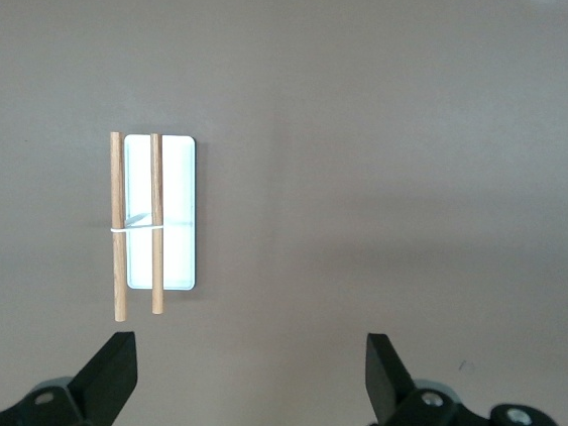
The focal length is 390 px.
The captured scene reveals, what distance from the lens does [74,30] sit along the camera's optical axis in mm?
573

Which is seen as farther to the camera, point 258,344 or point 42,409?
point 258,344

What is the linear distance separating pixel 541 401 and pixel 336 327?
14.89 inches

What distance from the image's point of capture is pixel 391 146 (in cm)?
61.1

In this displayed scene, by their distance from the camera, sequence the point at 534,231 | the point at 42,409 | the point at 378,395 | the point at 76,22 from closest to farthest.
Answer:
the point at 42,409, the point at 378,395, the point at 76,22, the point at 534,231

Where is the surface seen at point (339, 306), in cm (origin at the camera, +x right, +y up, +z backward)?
(9.0, -15.2, -64.2)

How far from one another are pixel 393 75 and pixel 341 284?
0.337 m

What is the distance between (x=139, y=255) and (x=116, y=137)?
0.224m

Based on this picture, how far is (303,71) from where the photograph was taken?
0.592 metres

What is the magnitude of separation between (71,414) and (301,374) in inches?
23.62

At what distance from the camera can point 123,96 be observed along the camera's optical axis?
1.930ft

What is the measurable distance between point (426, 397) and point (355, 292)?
0.543 m

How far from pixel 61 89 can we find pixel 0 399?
0.523 m

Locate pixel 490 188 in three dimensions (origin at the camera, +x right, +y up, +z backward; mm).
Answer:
(328, 39, -624)

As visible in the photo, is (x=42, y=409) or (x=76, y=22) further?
(x=76, y=22)

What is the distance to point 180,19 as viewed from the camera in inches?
22.70

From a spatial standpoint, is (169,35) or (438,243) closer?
(169,35)

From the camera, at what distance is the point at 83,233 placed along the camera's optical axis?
0.613 metres

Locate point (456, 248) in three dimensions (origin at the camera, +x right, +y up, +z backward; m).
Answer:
(0.278, -0.058, -0.635)

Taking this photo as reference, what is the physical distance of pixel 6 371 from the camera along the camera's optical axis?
63.8cm

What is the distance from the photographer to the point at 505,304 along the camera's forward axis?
2.133 ft

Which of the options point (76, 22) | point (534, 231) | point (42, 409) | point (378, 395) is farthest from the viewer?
point (534, 231)

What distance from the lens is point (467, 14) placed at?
0.589m
